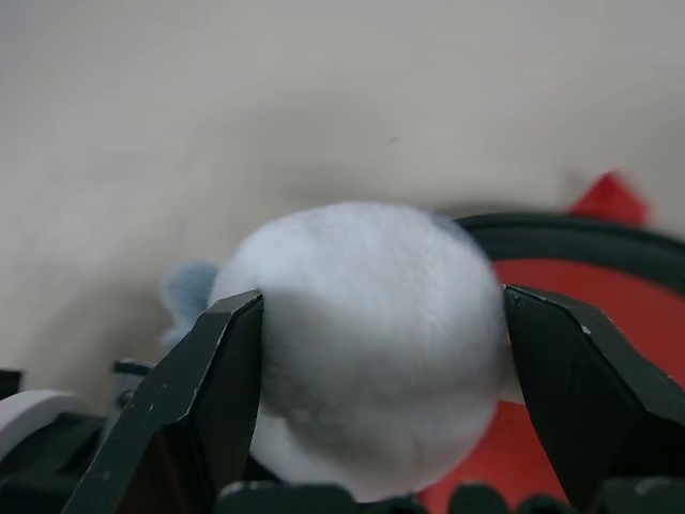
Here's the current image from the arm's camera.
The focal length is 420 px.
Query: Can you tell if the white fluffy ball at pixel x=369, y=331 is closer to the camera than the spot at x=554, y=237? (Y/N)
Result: Y.
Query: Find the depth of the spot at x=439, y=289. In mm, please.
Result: About 88 mm.
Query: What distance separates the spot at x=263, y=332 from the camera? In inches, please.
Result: About 3.5 in.
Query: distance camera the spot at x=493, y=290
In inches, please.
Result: About 3.8 in.
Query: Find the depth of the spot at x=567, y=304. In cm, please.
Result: About 7.6 cm.
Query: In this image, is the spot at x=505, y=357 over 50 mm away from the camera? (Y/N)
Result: Y.
